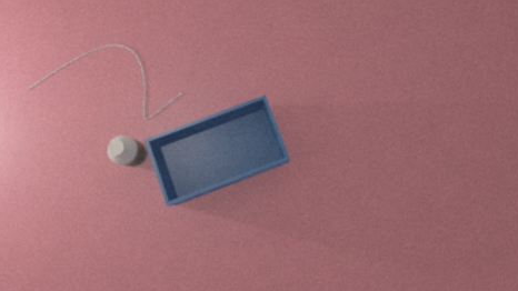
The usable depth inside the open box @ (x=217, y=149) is 103 mm.
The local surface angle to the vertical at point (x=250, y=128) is 90°.
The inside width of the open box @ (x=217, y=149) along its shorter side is 123 mm.
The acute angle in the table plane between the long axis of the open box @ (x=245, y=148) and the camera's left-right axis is 21°.
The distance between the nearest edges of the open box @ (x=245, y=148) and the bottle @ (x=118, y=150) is 24 mm.
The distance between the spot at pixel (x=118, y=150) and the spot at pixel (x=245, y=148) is 264 mm.
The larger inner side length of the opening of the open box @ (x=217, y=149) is 239 mm.
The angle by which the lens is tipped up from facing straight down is 7°.
